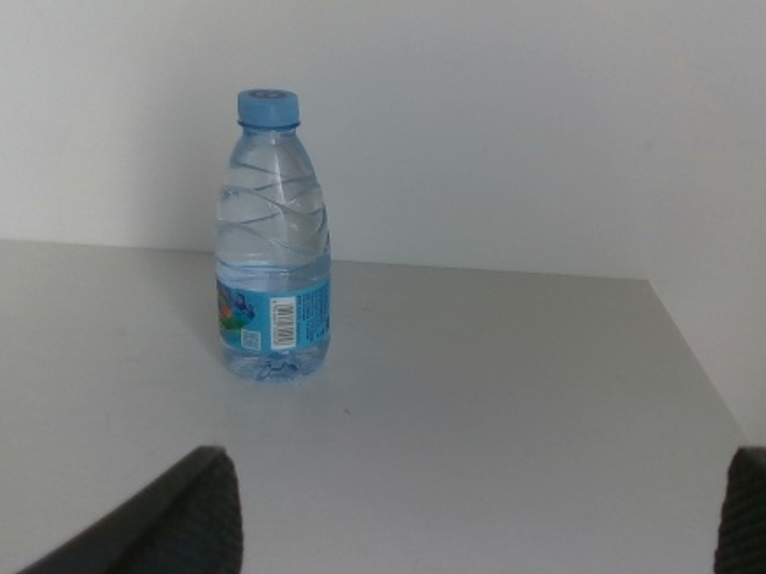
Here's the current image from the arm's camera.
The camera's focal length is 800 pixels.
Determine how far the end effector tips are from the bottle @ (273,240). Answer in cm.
36.1

